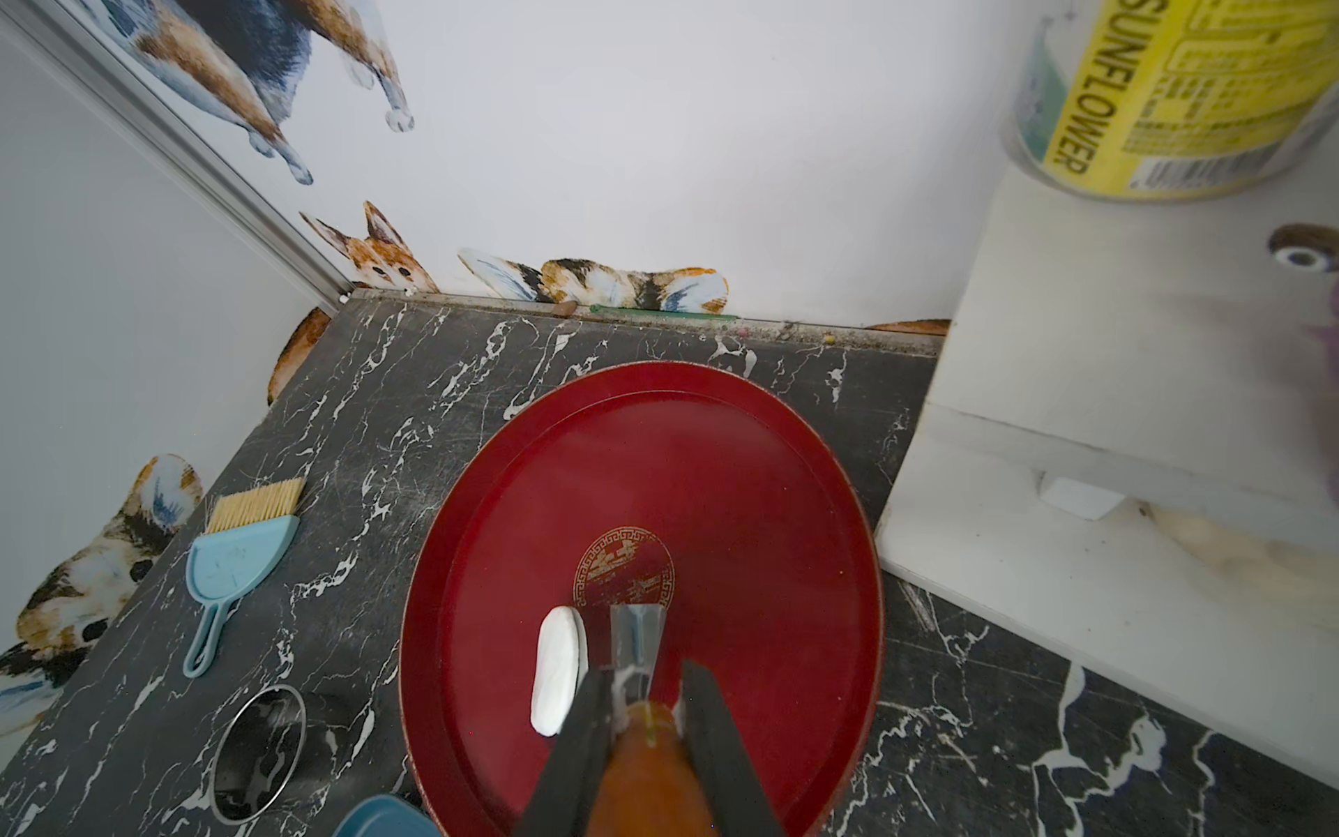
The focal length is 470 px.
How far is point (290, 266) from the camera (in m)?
0.611
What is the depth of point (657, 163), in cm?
32.9
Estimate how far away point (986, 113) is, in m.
0.234
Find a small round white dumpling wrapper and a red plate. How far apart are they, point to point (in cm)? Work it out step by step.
Small round white dumpling wrapper: at (560, 658), depth ~ 26.8 cm
Red plate: at (671, 451), depth ~ 35.3 cm
Gap in the image plane ~ 12.5 cm
Depth gap = 35.3 - 26.8 = 8.5 cm
Distance = sqrt(gap in the image plane**2 + depth gap**2) = sqrt(12.5**2 + 8.5**2) = 15.1 cm
